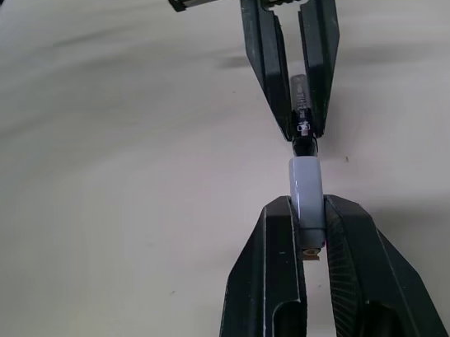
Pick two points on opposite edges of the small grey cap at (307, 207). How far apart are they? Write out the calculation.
Actual size ≈ 2.8 cm
Edges: (303, 156), (311, 250)
Size in the image = √((311 − 303)² + (250 − 156)²) = 94 px
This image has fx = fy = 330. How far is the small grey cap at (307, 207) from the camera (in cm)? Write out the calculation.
Distance = focal length × actual size ÷ size in the image = 330 × 2.8 ÷ 94 = 9.8 cm
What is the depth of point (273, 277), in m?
0.06
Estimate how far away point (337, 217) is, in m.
0.08
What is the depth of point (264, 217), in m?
0.08
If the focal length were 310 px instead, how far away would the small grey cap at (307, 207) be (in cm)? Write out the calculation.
Distance = focal length × actual size ÷ size in the image = 310 × 2.8 ÷ 94 = 9.2 cm
